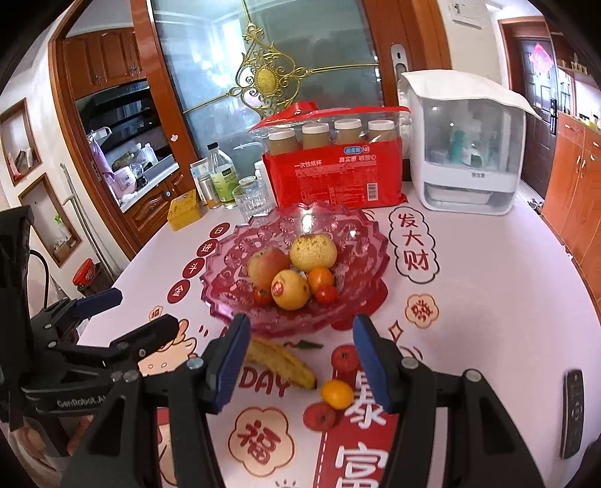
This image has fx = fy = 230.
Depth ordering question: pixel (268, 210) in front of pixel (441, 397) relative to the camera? nope
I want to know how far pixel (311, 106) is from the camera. about 397 millimeters
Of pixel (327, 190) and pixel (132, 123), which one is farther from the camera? pixel (132, 123)
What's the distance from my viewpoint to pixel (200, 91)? about 519 millimeters
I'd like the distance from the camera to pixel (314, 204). about 413 millimeters
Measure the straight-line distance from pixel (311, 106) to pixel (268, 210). about 265 millimeters
